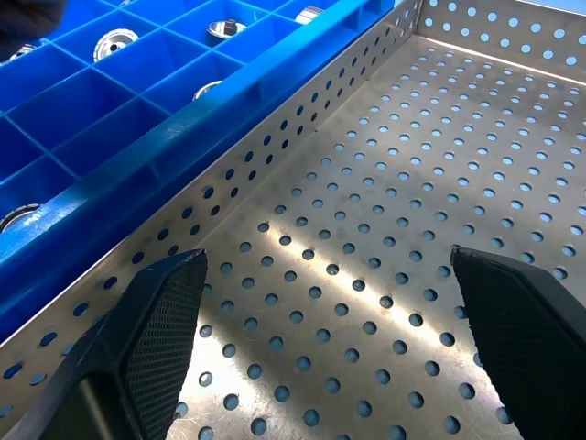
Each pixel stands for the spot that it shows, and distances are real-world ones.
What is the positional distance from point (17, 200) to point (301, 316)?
15.9 centimetres

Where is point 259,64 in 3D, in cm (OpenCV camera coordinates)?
(-1.5, -9.0, 21.0)

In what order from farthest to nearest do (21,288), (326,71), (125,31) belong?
(125,31) → (326,71) → (21,288)

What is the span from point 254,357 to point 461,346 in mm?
97

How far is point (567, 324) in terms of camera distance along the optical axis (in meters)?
0.06

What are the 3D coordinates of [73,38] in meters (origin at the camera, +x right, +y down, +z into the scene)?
(-0.157, -0.135, 0.266)

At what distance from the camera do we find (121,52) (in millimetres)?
249

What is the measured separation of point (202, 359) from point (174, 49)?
0.729ft

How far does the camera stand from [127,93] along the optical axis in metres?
0.23

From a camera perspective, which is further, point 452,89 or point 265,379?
point 452,89

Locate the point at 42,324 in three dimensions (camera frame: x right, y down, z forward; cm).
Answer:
(-9.7, 4.2, 14.3)

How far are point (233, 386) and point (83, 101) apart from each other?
0.675 ft

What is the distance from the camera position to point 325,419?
0.503ft

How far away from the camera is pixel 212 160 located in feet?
0.65

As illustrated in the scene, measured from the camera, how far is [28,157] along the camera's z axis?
220 mm

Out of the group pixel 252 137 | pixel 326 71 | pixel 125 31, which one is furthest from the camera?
pixel 125 31

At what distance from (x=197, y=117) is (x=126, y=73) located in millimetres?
119

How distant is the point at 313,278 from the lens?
0.19 m

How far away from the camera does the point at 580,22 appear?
0.26m

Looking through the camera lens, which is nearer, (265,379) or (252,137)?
(265,379)

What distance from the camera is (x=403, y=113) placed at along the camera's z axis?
0.26 metres

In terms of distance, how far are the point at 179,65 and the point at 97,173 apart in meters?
0.15

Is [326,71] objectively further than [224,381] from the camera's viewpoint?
Yes
